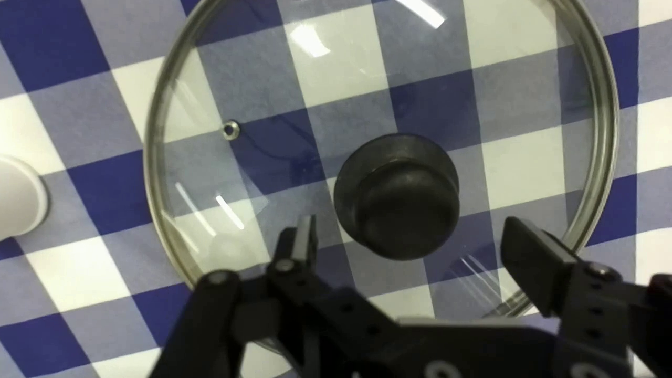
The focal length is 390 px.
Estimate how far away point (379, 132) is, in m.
0.206
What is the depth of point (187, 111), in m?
0.198
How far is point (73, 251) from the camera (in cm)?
22.3
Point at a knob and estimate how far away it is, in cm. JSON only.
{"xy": [407, 210], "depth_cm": 15.9}
